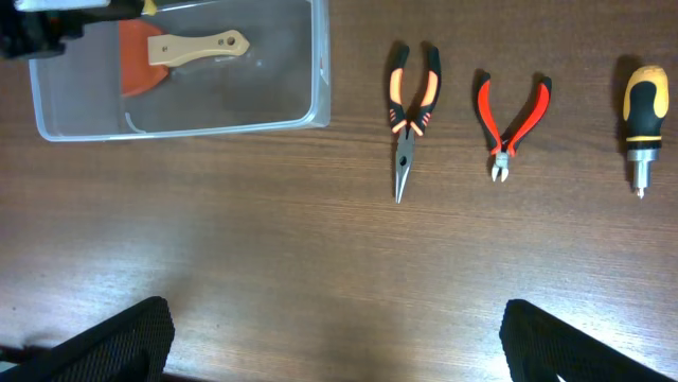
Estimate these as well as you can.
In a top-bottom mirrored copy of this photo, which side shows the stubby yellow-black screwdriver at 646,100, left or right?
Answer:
Right
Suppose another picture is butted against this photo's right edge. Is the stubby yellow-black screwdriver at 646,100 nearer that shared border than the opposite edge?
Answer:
Yes
